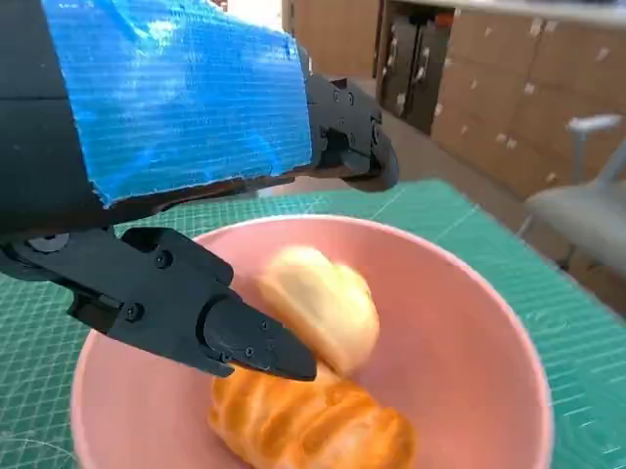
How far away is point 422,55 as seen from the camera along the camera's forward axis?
249.8 cm

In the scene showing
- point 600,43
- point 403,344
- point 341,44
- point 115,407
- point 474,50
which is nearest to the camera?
point 115,407

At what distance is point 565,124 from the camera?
159.0 cm

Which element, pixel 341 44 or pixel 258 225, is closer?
pixel 258 225

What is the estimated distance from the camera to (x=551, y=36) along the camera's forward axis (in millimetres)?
1609

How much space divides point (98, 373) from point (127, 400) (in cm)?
1.9

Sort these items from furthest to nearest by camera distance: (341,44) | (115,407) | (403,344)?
(341,44)
(403,344)
(115,407)

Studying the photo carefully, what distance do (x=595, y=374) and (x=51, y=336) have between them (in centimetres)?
39.9

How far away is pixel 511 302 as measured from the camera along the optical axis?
330 mm

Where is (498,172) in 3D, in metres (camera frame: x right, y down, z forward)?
(0.962, -0.333, 1.967)

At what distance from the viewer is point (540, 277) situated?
360 mm

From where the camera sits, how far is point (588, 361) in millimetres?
280

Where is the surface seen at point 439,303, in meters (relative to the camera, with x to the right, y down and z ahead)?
(0.075, 0.039, 0.224)

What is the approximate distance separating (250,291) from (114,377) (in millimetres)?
97

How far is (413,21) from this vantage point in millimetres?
2626

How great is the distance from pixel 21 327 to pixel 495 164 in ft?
6.881

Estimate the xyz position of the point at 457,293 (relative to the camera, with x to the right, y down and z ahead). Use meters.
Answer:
(0.082, 0.032, 0.216)

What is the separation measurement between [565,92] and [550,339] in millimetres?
1687

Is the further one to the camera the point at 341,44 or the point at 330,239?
the point at 341,44

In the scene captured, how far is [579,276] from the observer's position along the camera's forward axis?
1.286 m

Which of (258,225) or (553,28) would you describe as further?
(553,28)

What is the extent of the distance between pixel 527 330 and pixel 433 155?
6.922 ft

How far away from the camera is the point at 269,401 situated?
171 mm
